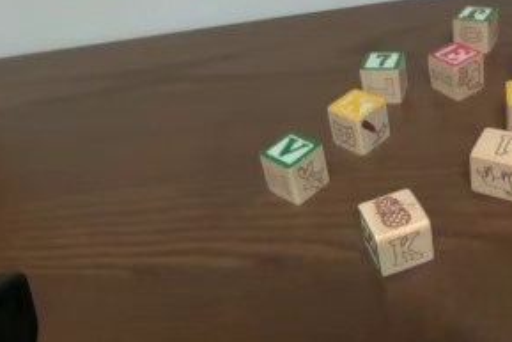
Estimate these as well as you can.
Grasp planning: width of the block at <395, 218>?
0.035 m.

